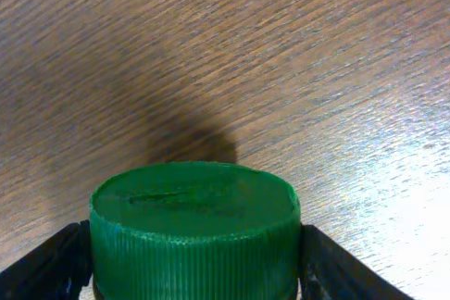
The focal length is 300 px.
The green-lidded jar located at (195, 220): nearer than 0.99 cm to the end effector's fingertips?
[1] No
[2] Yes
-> 1
